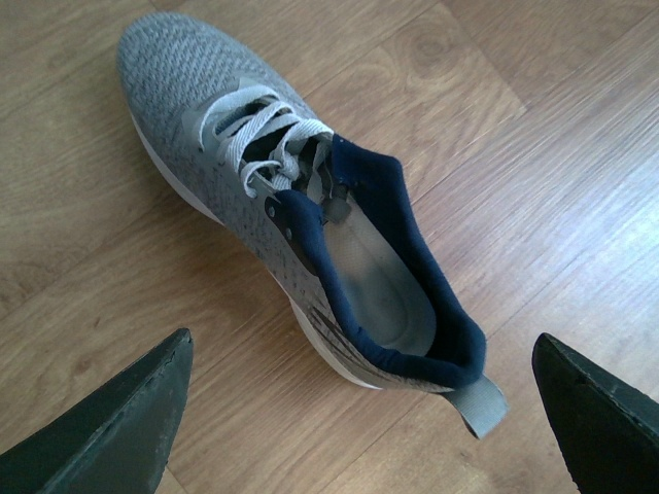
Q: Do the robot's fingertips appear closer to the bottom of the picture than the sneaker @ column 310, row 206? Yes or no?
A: yes
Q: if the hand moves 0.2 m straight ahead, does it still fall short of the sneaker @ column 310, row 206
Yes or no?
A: no
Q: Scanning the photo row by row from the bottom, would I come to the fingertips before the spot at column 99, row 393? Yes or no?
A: no
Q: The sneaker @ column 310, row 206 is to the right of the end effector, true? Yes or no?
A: no
